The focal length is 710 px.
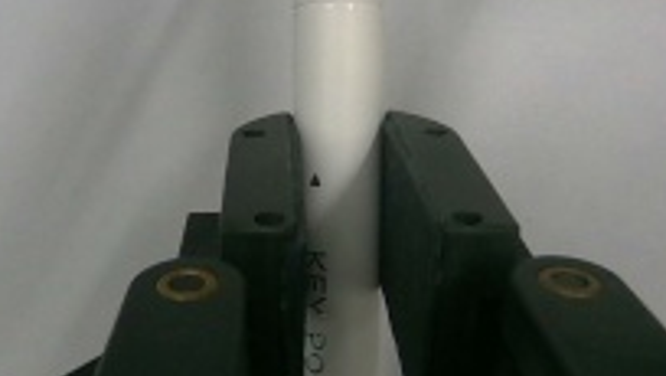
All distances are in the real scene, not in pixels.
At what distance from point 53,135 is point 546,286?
9.9 centimetres

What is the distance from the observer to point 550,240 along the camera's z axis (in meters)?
0.139

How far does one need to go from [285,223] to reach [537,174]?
7.3 cm

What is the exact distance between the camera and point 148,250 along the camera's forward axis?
135mm

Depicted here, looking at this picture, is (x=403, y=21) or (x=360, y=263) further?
(x=403, y=21)

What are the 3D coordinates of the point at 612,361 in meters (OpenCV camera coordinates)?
(0.025, 0.015, 0.064)

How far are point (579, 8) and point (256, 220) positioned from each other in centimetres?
8.9

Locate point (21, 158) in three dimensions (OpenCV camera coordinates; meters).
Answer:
(-0.061, -0.006, 0.135)

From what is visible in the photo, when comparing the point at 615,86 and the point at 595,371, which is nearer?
the point at 595,371

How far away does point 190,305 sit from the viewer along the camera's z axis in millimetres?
71

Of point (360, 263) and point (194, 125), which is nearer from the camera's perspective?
point (360, 263)

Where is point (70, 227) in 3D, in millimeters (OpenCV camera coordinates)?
(-51, 8, 135)

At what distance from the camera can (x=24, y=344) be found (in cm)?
13.3

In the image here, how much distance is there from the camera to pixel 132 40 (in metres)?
0.136

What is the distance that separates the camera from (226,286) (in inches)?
2.90

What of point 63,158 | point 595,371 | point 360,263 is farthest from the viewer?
point 63,158

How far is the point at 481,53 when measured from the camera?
13.9cm

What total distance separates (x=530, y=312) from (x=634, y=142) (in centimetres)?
8.2

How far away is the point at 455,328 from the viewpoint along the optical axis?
82mm

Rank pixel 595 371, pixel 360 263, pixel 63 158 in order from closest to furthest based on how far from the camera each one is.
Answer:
pixel 595 371
pixel 360 263
pixel 63 158

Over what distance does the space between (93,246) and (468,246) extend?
0.082 m

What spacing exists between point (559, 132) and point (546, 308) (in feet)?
0.246

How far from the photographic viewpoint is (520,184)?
0.139 metres
